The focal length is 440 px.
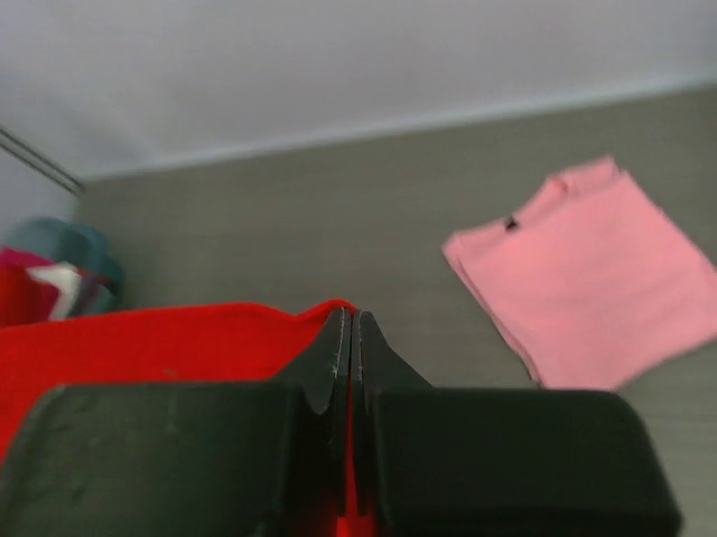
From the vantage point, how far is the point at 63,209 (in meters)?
0.911

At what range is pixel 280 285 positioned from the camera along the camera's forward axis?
0.625 metres

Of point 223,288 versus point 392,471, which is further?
point 223,288

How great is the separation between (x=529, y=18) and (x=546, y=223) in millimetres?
241

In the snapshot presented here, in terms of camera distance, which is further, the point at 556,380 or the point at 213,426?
the point at 556,380

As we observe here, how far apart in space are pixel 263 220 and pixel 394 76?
0.945 ft

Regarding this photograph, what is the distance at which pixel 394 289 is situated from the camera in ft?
1.859

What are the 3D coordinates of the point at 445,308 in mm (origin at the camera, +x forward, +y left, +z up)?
(535, -104, -49)

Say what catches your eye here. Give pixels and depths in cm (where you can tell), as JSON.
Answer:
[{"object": "folded light pink t-shirt", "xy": [588, 273], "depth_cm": 48.5}, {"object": "red cloth", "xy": [146, 341]}, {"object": "teal basin", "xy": [67, 252], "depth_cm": 70.5}]

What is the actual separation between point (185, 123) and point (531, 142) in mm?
548

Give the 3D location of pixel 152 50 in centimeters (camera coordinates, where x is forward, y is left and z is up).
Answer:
(60.0, 28.6, 30.0)

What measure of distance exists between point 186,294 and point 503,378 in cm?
47.3

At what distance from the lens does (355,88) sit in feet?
2.061

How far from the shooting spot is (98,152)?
82.5 centimetres

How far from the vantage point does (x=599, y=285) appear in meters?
0.475

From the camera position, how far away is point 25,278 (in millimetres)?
589

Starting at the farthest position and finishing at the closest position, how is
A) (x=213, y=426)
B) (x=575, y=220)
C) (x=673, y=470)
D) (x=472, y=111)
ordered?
(x=472, y=111) → (x=575, y=220) → (x=673, y=470) → (x=213, y=426)

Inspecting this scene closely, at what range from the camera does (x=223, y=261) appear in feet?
2.225
